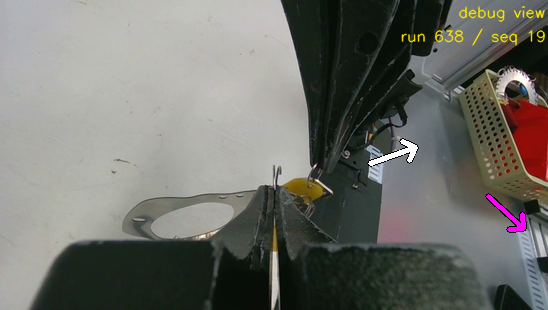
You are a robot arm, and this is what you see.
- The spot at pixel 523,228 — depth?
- 23.1 in
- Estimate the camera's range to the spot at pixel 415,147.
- 22.3 in
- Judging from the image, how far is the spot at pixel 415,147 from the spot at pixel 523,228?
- 11.7 in
